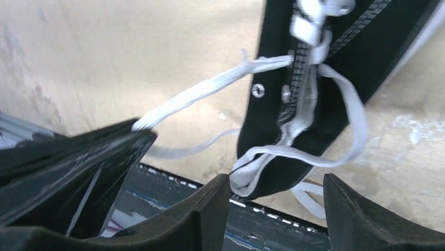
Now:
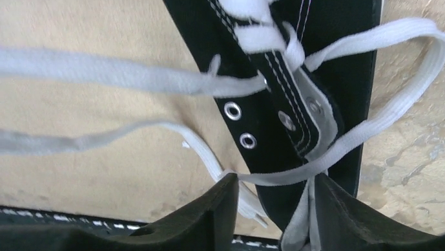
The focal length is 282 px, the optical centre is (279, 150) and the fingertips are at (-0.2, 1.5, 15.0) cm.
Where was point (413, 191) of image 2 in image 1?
[403, 179]
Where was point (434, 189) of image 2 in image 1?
[423, 178]
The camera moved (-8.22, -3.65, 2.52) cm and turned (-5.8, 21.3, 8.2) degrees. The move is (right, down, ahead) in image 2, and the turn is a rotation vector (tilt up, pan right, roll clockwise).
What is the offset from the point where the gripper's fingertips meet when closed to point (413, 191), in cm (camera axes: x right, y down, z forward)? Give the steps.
Match in image 1: (403, 179)
Lens distortion: small
Without the rotation = (403, 179) rotated by (5.8, -21.3, -8.2) degrees = (292, 140)
Shift in x = 292 - 413 = -121 px
Pixels from centre = 292 - 279 = 13 px
Depth = (focal length * move right - pixels from centre * move ahead) / shift = (282 * (-8.22) - 13 * 2.52) / (-121) = (-2318.04 - 32.76) / (-121) = -2350.8 / (-121) = 19.4 cm
Right of the camera = (x - centre x) * depth / focal length = (413 - 279) * 19.4 / 282 = 9.2 cm
Down from the camera = (y - centre y) * depth / focal length = (191 - 150) * 19.4 / 282 = 2.8 cm
From the fingertips = (right, down, depth) - fingertips = (9.2, 2.8, 19.4) - (-0.2, 1.5, 15.0) = (9.4, 1.3, 4.4) cm
Would the fingertips close on that exact spot? no
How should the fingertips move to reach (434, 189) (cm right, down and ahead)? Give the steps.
Match in image 1: (423, 178)
Lens distortion: small
Without the rotation = (423, 178) rotated by (5.8, -21.3, -8.2) degrees = (308, 136)
Shift in x = 308 - 434 = -126 px
Pixels from centre = 308 - 279 = 29 px
Depth = (focal length * move right - pixels from centre * move ahead) / shift = (282 * (-8.22) - 29 * 2.52) / (-126) = (-2318.04 - 73.08) / (-126) = -2391.12 / (-126) = 19.0 cm
Right of the camera ≈ 10.6 cm
Down from the camera ≈ 2.6 cm
From the fingertips = (right, down, depth) - fingertips = (10.6, 2.6, 19.0) - (-0.2, 1.5, 15.0) = (10.8, 1.1, 4.0) cm
Would the fingertips close on that exact spot? no
